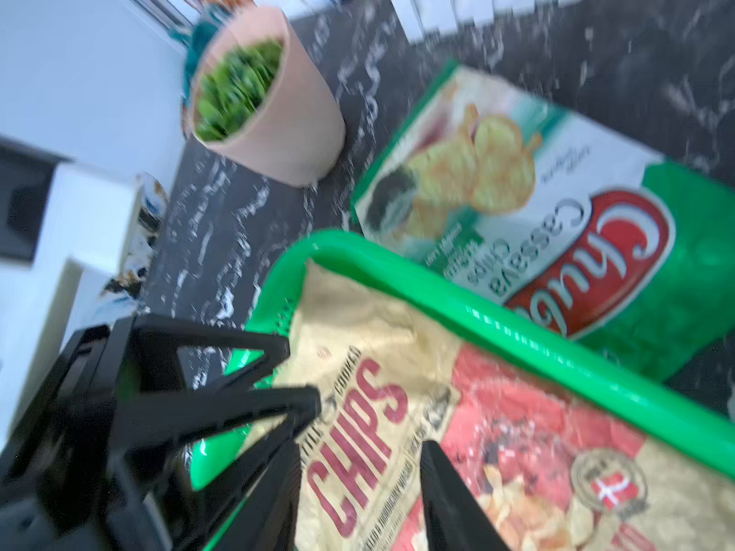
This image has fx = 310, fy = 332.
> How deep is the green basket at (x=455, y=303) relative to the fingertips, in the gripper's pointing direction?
about 9.6 centimetres
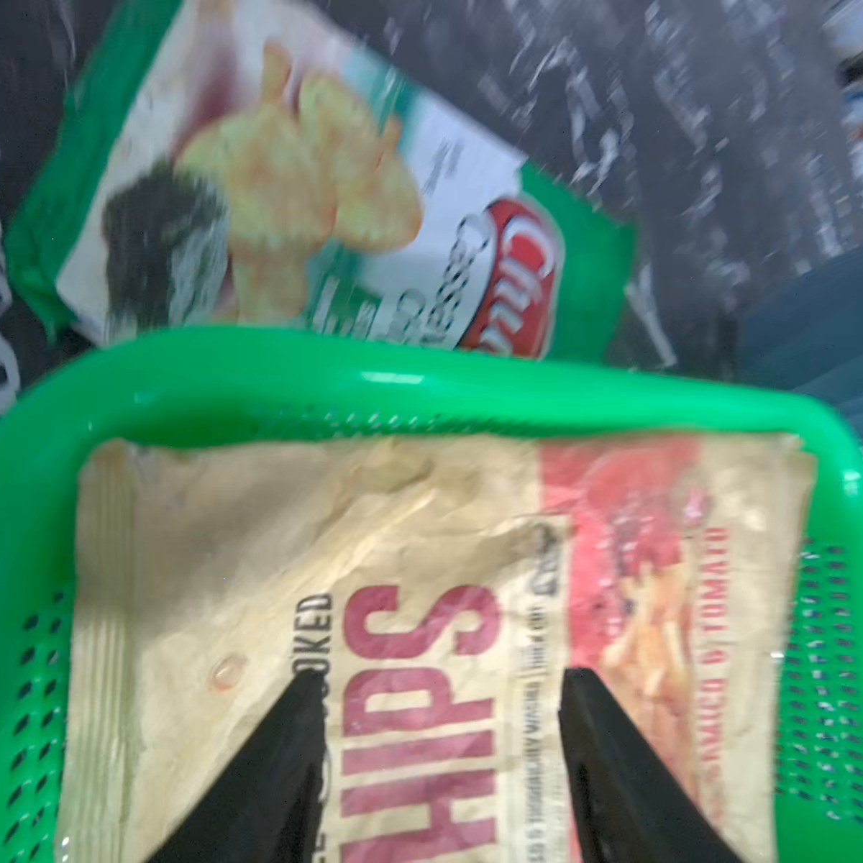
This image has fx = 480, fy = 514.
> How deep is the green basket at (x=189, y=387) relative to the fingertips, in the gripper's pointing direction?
about 5.7 centimetres
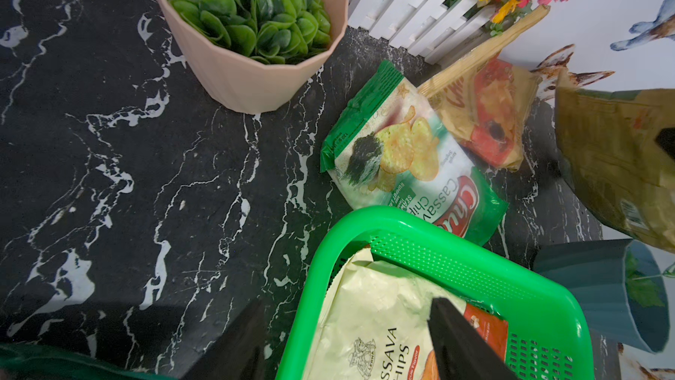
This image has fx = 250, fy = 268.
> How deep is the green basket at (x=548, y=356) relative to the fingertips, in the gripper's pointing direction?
about 12.5 centimetres
